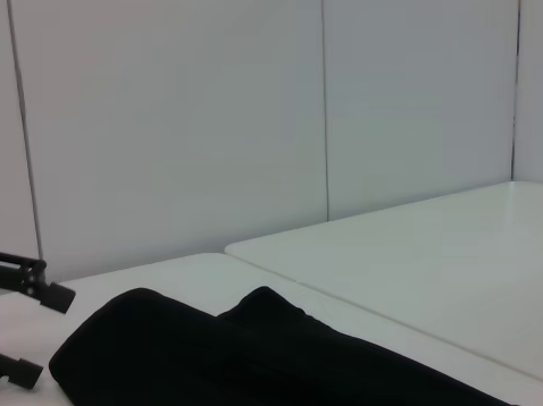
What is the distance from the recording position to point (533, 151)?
114.2 cm

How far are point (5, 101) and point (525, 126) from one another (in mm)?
818

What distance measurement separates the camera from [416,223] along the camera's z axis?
0.932 m

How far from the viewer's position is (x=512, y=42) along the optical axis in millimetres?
1124

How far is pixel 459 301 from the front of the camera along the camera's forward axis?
2.100 feet

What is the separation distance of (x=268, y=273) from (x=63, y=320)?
0.218m

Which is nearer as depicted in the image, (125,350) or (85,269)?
(125,350)

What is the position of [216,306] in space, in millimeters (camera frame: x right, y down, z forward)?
(-53, 100, 665)

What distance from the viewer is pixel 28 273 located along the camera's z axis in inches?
19.74

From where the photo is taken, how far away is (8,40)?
0.718m

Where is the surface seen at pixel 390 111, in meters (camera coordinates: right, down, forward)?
(0.176, -0.136, 1.011)

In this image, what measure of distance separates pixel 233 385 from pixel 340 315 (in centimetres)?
16.1

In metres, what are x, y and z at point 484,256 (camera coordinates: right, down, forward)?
(0.240, 0.061, 0.770)

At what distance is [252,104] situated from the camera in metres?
0.884

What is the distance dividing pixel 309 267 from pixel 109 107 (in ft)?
0.946

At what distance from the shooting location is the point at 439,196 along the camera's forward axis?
109.4 cm

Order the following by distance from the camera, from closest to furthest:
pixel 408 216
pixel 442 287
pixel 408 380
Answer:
pixel 408 380 < pixel 442 287 < pixel 408 216

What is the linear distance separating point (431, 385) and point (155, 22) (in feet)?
1.726

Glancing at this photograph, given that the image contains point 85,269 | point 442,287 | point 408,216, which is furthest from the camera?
point 408,216

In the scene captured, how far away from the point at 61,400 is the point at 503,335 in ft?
1.128

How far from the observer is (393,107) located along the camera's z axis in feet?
3.324

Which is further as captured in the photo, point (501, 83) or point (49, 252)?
point (501, 83)

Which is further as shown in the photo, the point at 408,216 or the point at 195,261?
the point at 408,216
